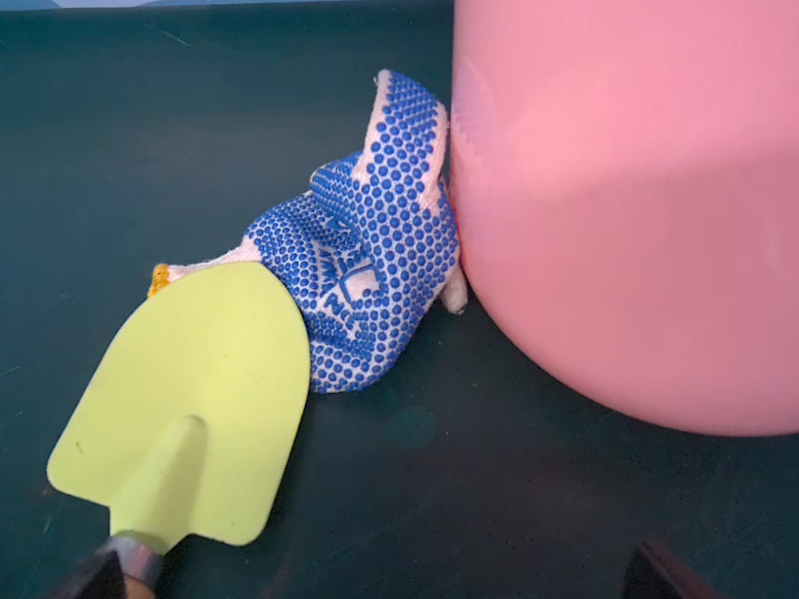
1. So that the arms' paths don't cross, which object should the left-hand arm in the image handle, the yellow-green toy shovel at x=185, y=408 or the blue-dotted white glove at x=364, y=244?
the yellow-green toy shovel
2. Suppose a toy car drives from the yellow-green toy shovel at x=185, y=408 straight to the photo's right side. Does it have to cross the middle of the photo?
yes
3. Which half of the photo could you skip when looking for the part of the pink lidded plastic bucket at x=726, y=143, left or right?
left
